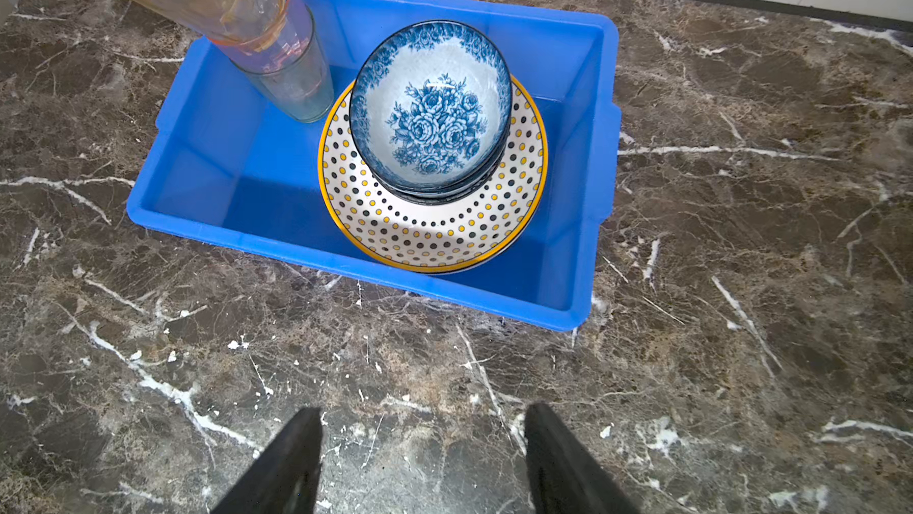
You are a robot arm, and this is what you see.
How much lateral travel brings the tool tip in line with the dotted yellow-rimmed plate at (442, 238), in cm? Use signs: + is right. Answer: 2.0
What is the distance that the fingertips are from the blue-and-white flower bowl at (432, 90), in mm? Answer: 251
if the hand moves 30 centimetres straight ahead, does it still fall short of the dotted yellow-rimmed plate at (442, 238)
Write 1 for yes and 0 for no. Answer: 0
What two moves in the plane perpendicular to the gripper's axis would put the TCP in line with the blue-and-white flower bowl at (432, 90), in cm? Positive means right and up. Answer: [1.0, 5.5]
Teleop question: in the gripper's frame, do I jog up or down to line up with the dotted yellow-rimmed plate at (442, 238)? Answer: down
